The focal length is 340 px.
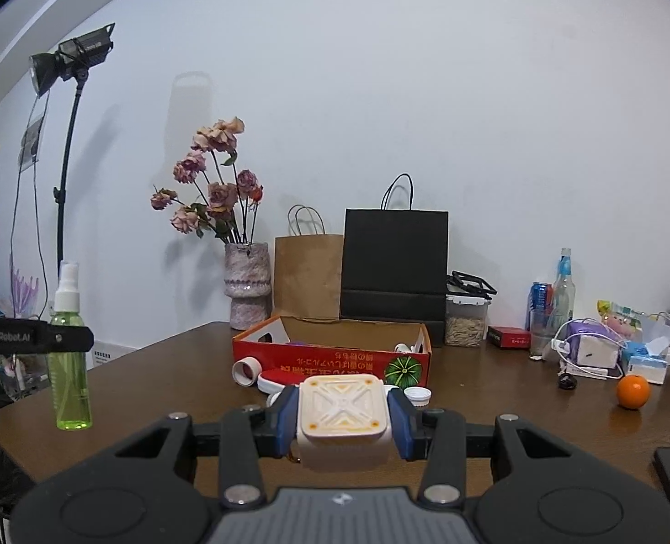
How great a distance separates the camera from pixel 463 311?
30.72 inches

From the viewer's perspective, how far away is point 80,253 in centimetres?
124.7

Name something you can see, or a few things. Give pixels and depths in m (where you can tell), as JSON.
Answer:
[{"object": "orange", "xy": [633, 392]}, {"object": "open red cardboard box", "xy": [334, 361], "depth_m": 0.521}, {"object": "orange-lined cross lid", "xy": [343, 407], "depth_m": 0.113}, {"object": "light stand", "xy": [64, 176]}]

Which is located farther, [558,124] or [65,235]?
[65,235]

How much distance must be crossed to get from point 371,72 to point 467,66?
29.1 cm

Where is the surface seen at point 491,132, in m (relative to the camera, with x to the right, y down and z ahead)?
(0.430, -0.405, 0.827)

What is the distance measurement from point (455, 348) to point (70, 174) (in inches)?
71.27

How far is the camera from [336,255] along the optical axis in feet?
2.906

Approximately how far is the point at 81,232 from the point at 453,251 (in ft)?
5.014

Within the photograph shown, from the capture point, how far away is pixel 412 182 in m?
0.894

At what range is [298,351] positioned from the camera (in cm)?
53.1

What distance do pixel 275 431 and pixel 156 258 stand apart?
48.04 inches

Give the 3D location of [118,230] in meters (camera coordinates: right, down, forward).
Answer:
(-0.874, -0.192, 1.171)

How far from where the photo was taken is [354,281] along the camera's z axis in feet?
2.736

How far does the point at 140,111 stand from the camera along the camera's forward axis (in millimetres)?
1123

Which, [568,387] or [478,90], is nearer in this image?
[568,387]

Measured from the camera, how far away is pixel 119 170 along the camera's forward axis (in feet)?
3.805

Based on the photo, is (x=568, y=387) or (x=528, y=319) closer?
(x=568, y=387)
